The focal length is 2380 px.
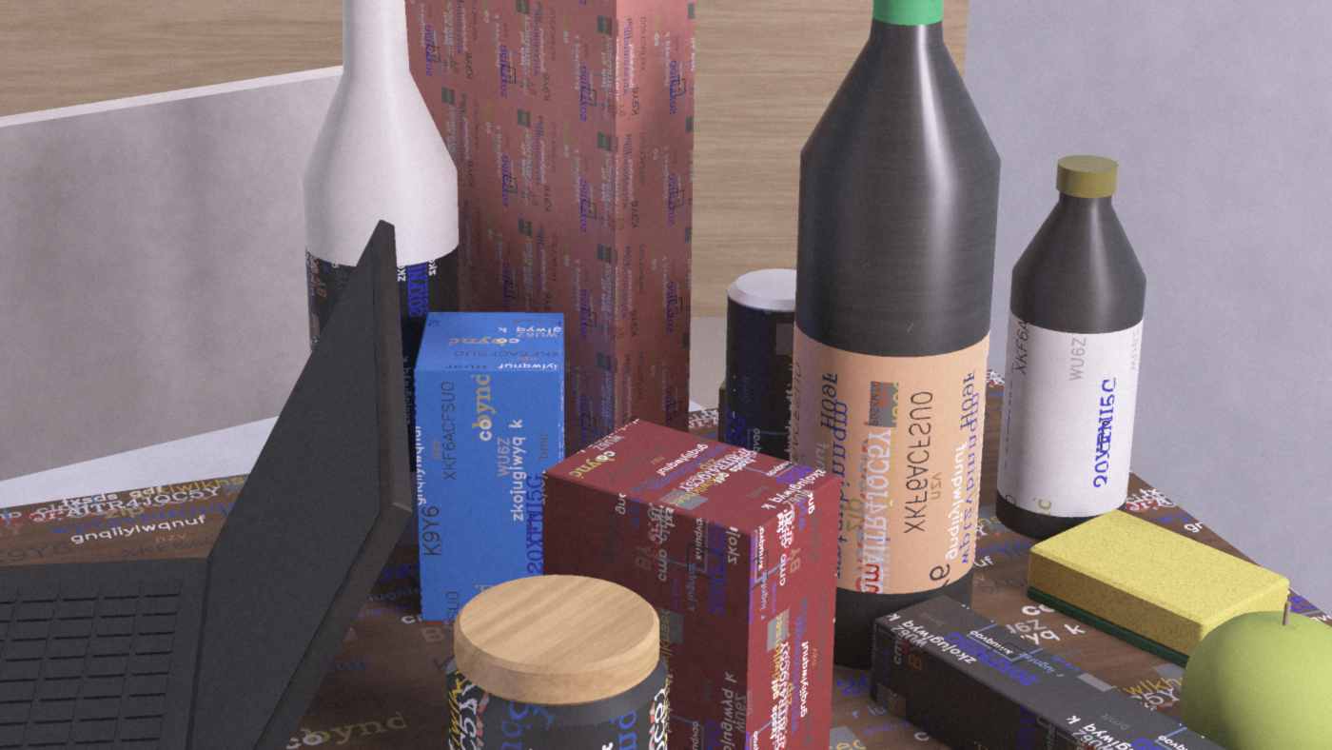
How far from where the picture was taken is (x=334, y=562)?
87.2 centimetres

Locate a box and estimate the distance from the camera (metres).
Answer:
(484, 449), 1.100 metres

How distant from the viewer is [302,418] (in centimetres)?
107.7

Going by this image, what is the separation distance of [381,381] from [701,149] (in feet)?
8.921

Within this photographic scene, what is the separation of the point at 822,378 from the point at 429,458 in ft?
0.619

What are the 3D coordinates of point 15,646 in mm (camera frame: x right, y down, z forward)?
(-295, 123, 1078)

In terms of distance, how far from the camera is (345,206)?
3.746 ft

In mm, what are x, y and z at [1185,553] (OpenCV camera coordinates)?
(251, 86, 1147)

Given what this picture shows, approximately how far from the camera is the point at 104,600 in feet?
3.680

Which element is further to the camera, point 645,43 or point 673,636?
point 645,43

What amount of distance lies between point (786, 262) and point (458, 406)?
263.4 centimetres

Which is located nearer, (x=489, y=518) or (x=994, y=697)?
(x=994, y=697)

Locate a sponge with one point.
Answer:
(1147,583)

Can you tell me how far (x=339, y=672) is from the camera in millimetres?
1086

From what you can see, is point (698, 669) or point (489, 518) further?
point (489, 518)

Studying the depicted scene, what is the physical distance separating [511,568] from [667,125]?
22.6 cm

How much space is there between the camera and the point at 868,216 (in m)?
1.014

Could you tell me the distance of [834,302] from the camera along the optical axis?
103.7cm

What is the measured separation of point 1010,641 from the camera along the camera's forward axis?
40.74 inches
